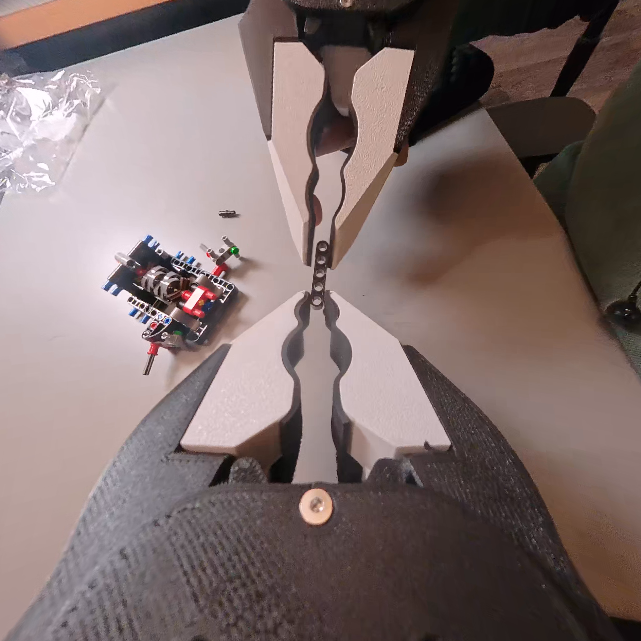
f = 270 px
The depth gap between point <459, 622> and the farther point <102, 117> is 338 millimetres.
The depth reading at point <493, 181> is 239 millimetres.
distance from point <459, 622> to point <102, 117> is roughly 569 millimetres
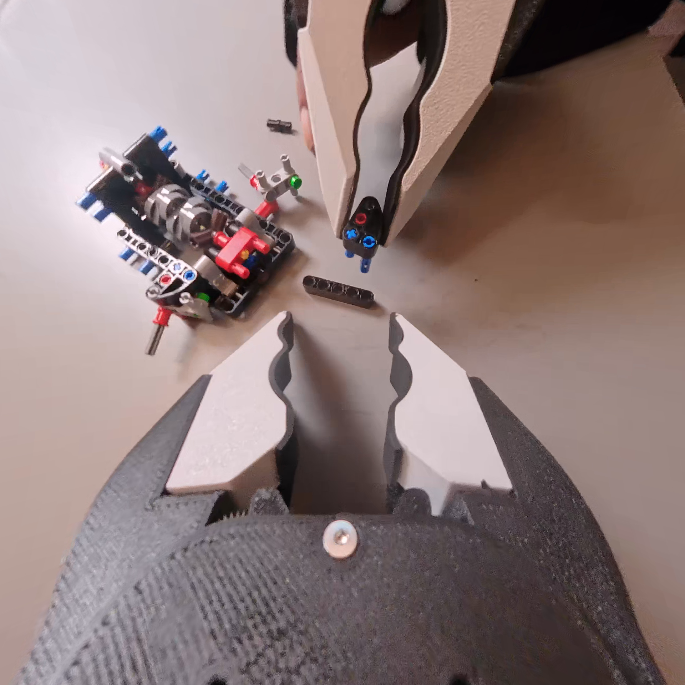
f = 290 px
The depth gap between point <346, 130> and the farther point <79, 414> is 43 millimetres.
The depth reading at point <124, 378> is 149 millimetres.
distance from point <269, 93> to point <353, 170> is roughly 153 millimetres
